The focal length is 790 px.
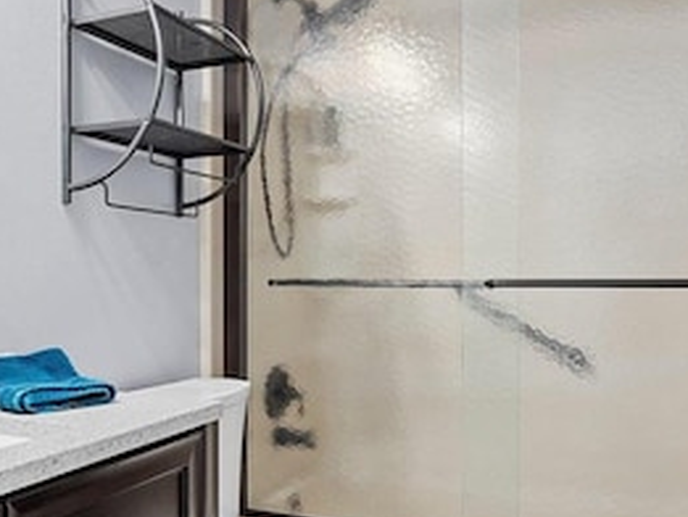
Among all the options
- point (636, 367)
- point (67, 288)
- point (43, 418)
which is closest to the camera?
point (43, 418)

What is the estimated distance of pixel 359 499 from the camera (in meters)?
2.37

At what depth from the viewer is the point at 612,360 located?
220 cm

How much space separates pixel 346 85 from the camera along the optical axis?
2.38 metres

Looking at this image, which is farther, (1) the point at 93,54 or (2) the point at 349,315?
(2) the point at 349,315

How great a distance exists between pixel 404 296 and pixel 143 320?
2.56 ft

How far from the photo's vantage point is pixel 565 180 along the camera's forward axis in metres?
2.23

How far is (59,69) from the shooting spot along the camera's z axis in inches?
65.4

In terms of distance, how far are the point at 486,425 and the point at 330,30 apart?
49.0 inches

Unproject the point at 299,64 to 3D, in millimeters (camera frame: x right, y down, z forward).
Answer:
(-144, -586, 2398)

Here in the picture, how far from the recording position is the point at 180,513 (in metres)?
1.29

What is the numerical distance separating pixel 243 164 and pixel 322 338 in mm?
634

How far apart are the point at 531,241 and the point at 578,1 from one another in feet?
2.21

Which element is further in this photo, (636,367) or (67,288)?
(636,367)

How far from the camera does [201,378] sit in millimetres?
2178

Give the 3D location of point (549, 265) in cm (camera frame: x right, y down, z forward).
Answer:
(56, 2, 223)

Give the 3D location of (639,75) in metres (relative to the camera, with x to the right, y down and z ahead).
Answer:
(0.78, -0.49, 2.20)

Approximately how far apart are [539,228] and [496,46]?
0.53 metres

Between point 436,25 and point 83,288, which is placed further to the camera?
point 436,25

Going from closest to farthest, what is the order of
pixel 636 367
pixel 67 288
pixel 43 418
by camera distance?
pixel 43 418, pixel 67 288, pixel 636 367

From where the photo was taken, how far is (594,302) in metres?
2.20

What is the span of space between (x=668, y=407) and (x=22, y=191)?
1714 millimetres

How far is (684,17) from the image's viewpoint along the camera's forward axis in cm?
214
